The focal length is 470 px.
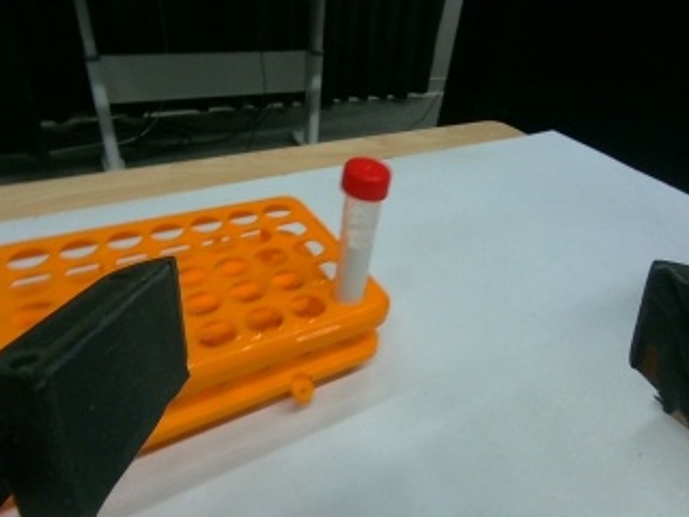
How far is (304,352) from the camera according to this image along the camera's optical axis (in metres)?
0.223

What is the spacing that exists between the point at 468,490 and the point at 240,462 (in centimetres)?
10.5

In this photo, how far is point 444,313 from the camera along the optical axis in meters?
0.309

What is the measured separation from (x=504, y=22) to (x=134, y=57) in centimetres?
114.8

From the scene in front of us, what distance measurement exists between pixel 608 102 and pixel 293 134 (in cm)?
130.4

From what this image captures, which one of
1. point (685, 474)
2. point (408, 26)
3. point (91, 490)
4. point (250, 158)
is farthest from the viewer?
point (408, 26)

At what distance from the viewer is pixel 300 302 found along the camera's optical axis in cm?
23.8

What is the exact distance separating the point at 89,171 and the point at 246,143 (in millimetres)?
597

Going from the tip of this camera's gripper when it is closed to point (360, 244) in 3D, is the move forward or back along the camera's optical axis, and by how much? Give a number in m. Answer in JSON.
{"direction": "forward", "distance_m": 0.102}

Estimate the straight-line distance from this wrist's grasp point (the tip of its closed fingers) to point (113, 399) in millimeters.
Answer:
67

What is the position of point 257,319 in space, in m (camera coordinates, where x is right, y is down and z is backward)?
(-0.042, 0.029, -0.226)

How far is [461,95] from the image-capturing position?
151.7 centimetres

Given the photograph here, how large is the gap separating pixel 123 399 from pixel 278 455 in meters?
0.164

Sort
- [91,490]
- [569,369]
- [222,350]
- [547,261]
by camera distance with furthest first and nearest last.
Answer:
[547,261]
[569,369]
[222,350]
[91,490]

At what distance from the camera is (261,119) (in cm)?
218.1

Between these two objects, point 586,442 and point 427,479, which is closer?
point 427,479

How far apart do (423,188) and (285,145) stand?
1615mm

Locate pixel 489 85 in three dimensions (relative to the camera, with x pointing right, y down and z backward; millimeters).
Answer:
(445, -530, -1408)

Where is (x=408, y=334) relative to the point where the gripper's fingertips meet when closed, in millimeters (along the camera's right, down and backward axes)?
(25, 40, -176)

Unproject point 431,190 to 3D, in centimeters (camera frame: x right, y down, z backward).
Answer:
(8.5, -6.6, -45.1)

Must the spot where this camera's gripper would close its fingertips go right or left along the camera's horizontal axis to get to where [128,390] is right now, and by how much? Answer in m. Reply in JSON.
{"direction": "left", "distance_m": 0.046}

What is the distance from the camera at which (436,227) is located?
39.5 cm

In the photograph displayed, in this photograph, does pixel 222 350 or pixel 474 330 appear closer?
pixel 222 350

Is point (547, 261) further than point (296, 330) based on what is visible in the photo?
Yes

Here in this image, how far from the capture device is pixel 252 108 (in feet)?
7.391

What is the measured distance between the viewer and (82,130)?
1925 millimetres

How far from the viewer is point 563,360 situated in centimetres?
28.3
